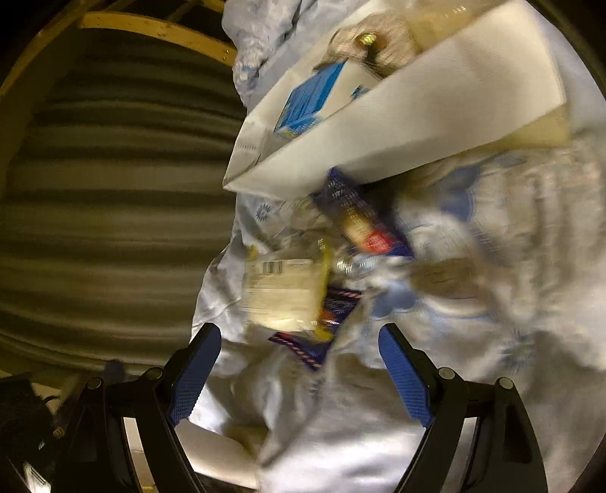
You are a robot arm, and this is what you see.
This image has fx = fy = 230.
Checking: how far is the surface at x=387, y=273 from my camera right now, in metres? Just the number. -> 0.180
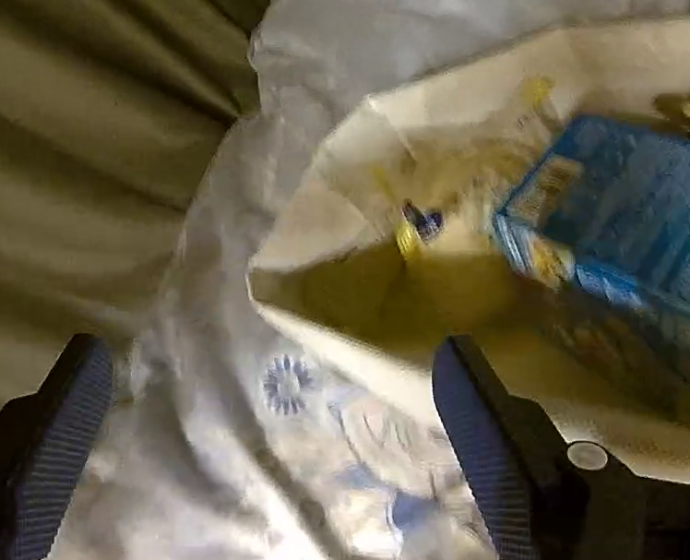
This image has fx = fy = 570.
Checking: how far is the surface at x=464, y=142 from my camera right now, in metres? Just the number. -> 0.245
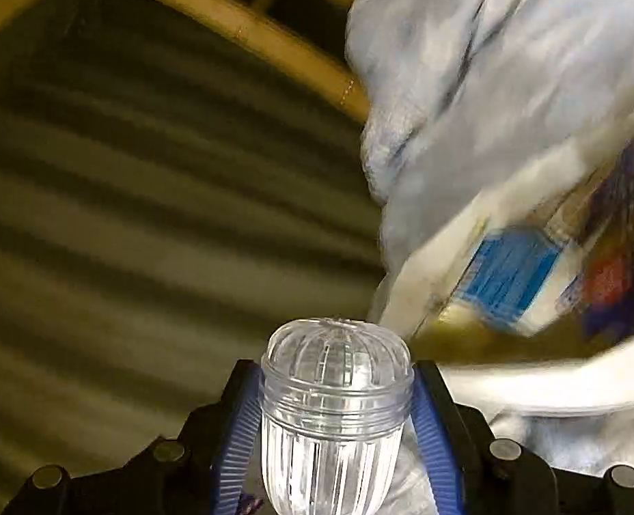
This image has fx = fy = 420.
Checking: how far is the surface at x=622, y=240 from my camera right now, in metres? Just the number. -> 0.165
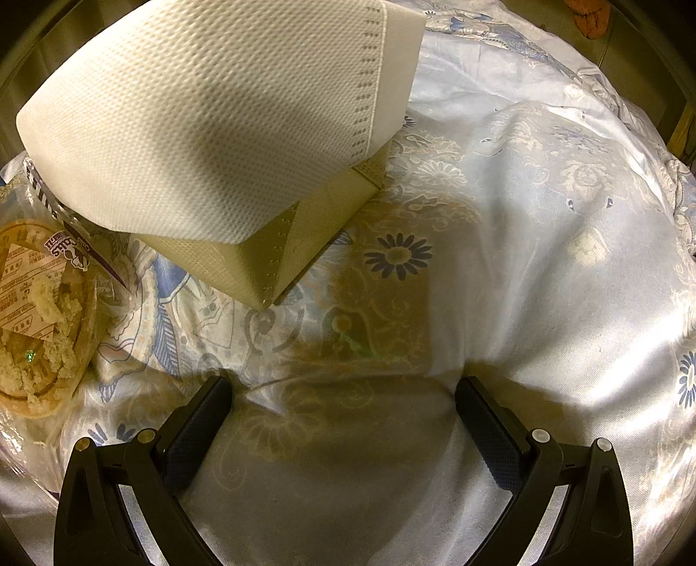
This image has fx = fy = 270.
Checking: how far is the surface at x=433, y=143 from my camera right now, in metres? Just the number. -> 0.144
